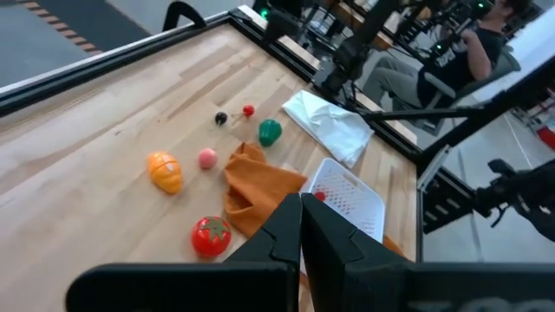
* **the point at (457, 185) distance from lens:** 35.0 in
* **the point at (167, 180) depth from viewpoint:** 16.3 in
* **estimated depth of the point at (239, 57):** 29.5 in
